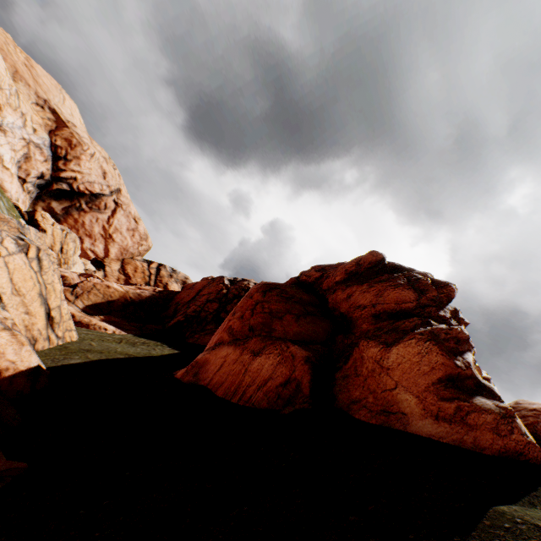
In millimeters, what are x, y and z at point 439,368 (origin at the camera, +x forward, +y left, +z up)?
(6766, -4239, -2463)

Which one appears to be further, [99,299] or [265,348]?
[99,299]

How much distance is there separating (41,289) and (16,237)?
3083mm

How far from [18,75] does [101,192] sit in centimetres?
1964

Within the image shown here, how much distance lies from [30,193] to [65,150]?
8.76m

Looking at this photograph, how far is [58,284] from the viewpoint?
57.8 ft

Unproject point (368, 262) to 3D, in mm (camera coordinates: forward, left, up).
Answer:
(12133, -4417, 360)

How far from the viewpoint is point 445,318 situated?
975 cm

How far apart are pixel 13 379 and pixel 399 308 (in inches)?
594

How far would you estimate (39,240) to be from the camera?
59.3 feet

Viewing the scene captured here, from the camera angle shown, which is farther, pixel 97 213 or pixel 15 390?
pixel 97 213

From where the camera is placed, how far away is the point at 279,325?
40.2 ft

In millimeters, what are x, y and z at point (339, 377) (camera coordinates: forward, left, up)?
(9406, -2396, -3718)

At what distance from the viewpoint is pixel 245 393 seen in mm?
10133

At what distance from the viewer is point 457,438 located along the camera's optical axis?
587 centimetres

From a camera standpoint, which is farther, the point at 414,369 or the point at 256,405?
the point at 256,405

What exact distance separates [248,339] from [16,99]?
164ft

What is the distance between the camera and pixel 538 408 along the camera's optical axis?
7.92m

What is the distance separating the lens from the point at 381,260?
12312mm

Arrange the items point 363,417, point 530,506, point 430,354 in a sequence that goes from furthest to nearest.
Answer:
point 363,417 > point 430,354 > point 530,506

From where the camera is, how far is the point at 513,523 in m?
3.62

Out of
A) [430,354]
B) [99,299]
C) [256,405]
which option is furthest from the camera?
[99,299]

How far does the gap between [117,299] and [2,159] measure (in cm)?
2712
